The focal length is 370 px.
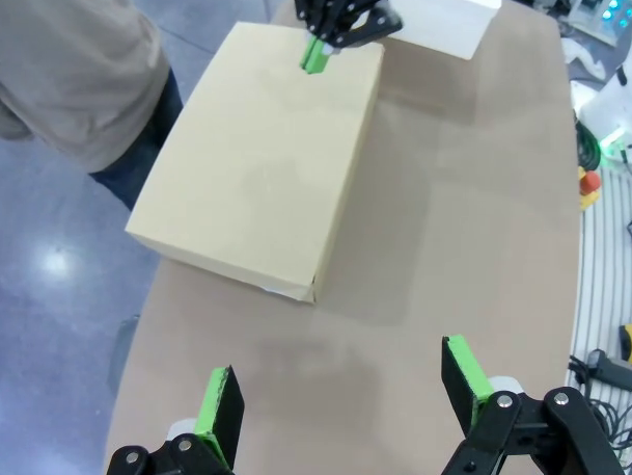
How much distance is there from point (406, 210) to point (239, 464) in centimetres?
40.5

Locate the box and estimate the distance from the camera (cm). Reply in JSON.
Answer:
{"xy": [259, 150], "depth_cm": 40.7}

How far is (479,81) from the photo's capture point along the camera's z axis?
59.1 centimetres

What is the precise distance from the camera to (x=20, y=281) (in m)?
1.40

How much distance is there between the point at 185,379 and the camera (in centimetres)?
44.0

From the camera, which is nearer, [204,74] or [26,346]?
[204,74]

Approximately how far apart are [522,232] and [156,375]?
55.4cm

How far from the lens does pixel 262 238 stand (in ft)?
1.22

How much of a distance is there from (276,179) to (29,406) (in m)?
1.71

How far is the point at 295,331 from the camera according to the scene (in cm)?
46.0

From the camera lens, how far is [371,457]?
0.41 m

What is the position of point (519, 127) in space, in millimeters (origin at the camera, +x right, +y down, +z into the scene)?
(346, -191, 559)

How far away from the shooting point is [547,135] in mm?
555

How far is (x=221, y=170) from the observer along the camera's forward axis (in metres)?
0.40

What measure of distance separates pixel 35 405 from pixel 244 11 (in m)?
2.37

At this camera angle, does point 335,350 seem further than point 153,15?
No

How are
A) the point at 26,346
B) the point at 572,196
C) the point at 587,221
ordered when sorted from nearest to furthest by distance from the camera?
the point at 572,196
the point at 587,221
the point at 26,346

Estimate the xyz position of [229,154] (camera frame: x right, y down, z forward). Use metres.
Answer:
(-0.096, -0.093, 0.405)
